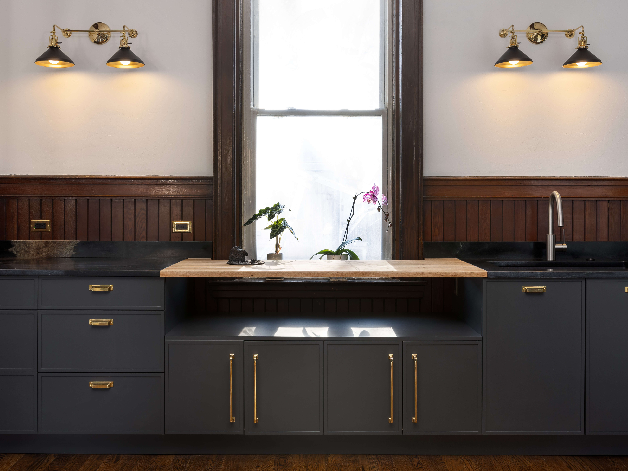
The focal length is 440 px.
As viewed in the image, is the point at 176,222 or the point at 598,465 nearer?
the point at 598,465

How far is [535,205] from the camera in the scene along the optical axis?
271 cm

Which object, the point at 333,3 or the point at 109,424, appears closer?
the point at 109,424

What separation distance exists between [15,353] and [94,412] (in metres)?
0.48

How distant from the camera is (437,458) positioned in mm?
2213

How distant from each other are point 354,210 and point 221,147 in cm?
90

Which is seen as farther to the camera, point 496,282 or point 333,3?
point 333,3

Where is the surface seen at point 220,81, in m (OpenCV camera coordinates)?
(-0.56, -0.91, 2.64)

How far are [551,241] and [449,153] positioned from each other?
0.78 meters

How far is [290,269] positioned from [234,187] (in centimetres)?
78

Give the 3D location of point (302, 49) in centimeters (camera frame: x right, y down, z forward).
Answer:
(-7, -115, 274)

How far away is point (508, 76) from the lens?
105 inches

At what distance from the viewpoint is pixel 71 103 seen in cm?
273

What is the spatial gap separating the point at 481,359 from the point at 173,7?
2655 millimetres

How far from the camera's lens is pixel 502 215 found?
2.71 meters

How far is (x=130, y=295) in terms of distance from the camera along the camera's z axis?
218 cm

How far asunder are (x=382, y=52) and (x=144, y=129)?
5.07ft

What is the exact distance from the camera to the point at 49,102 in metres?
2.74

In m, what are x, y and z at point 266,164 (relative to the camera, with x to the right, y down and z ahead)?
(-0.30, -0.45, 2.79)

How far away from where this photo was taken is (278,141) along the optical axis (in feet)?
9.14

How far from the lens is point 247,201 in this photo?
9.20 ft
